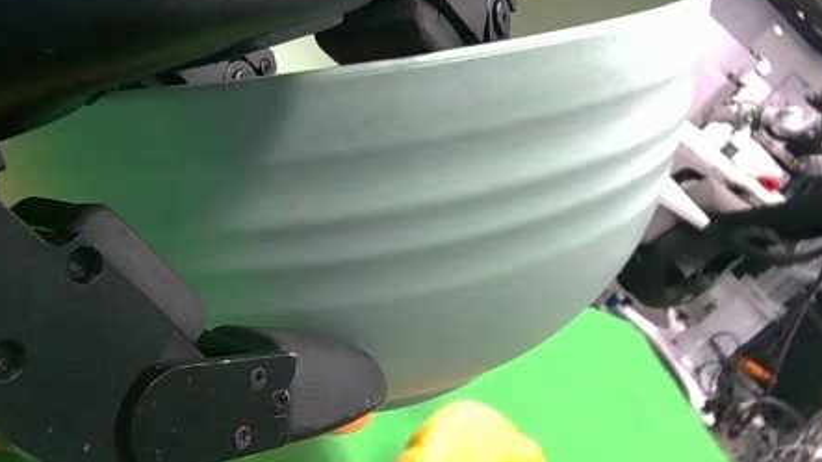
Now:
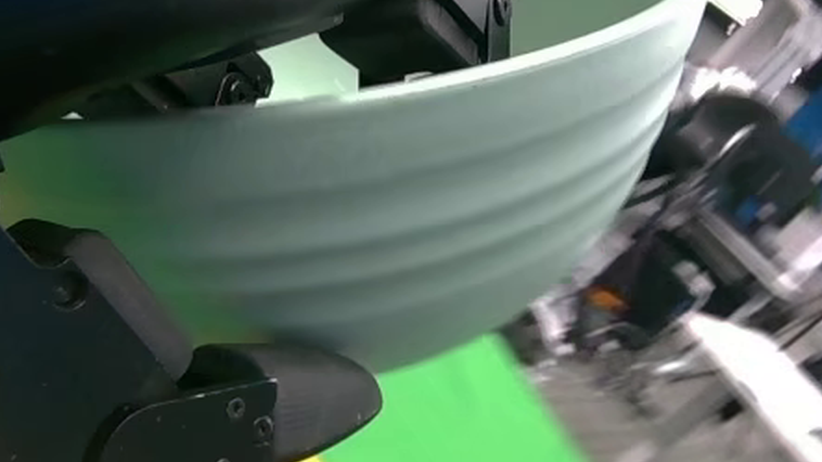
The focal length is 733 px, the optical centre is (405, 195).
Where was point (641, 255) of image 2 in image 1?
[793, 325]
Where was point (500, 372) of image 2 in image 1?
[670, 399]
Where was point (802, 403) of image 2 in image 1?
out of view
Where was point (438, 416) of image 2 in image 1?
[611, 430]
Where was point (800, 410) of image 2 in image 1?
out of view
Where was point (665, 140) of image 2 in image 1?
out of view
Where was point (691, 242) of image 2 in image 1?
out of view
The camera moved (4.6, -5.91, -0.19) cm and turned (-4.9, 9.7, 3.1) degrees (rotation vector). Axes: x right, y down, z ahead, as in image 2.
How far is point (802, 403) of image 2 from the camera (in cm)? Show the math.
Same point in image 1: out of view, so can't triangulate
Depth by eye ≈ 160.1 cm
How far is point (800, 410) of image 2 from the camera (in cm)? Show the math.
Same point in image 1: out of view, so can't triangulate
Depth by eye ≈ 153.4 cm
